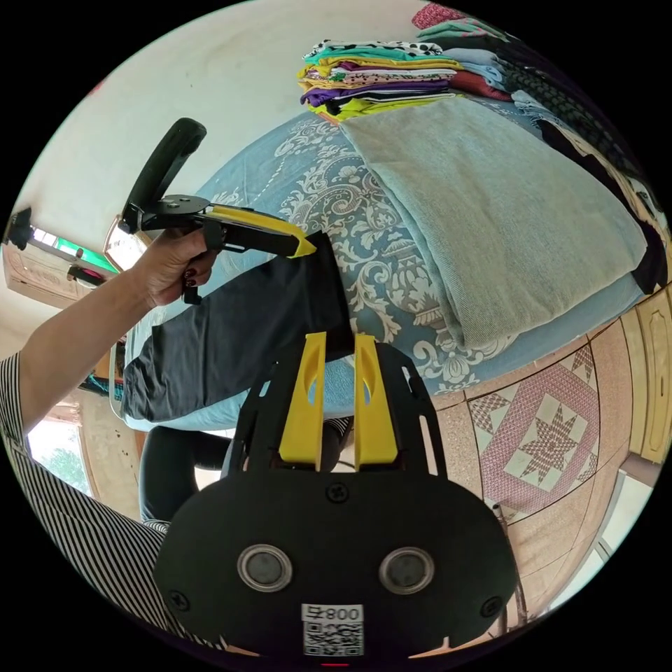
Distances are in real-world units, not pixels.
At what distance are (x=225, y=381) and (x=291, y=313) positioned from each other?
0.626ft

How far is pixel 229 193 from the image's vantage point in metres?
0.53

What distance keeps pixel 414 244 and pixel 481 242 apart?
0.304 ft

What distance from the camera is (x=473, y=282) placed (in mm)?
176

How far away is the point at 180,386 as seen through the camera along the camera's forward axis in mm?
411

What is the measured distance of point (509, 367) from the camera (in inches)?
8.34

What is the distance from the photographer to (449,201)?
187 mm

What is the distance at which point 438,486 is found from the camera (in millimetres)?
45

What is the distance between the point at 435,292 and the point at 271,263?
288 millimetres

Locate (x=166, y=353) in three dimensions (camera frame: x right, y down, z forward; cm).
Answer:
(-53.8, 3.9, 47.5)

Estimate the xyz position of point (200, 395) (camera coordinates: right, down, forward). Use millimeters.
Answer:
(-306, 120, 363)

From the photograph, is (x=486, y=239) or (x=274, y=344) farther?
(x=274, y=344)

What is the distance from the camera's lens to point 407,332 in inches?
9.07

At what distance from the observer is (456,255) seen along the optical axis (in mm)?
179

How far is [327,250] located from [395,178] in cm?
14.9

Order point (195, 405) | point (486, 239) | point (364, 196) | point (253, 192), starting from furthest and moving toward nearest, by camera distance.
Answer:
point (253, 192) → point (195, 405) → point (364, 196) → point (486, 239)

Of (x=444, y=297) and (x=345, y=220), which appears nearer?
(x=444, y=297)

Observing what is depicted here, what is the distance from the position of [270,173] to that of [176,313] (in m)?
0.54

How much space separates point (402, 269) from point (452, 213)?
99 mm

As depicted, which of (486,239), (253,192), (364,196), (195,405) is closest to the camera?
(486,239)

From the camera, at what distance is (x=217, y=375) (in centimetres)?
34.7

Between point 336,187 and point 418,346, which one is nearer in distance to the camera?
point 418,346

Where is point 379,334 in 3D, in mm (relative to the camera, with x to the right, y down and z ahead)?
(51, -9, 242)
